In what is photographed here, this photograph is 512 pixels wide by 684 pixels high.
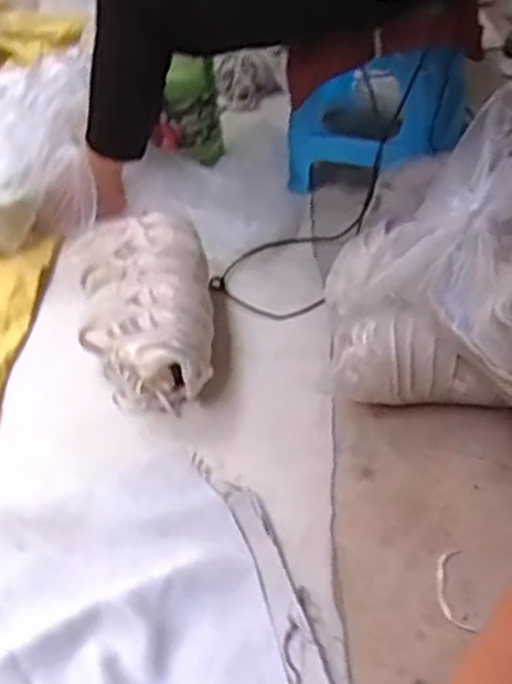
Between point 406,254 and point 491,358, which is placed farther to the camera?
point 406,254

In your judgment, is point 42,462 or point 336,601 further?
point 42,462

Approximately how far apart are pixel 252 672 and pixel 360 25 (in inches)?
41.21

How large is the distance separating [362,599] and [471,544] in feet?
0.589

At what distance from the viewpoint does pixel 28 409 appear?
117.3cm

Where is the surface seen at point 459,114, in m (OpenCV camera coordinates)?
(0.449, -0.476, 1.714)

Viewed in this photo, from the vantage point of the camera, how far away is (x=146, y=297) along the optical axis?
1.151 meters

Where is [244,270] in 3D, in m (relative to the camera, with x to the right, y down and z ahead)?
(-0.017, -0.118, 1.385)

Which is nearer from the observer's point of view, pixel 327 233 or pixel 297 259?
pixel 297 259

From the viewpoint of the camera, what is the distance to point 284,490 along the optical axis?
1021 mm

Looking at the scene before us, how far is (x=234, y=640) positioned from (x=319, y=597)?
124 mm

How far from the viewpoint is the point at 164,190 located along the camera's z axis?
145.7 centimetres

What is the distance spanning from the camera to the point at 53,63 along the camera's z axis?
57.92 inches

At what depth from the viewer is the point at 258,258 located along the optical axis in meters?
1.425

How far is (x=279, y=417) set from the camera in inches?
44.20

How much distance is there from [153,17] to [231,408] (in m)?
0.673

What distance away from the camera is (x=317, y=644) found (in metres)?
0.830

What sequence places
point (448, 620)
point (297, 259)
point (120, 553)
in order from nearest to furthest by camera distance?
point (448, 620)
point (120, 553)
point (297, 259)

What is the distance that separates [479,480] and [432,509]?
9.2cm

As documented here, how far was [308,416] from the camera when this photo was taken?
1.119 metres

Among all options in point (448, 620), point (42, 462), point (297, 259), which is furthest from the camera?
point (297, 259)

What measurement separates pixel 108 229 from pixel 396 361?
0.542m

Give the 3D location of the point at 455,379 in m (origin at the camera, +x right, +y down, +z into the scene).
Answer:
(0.290, 0.056, 1.052)
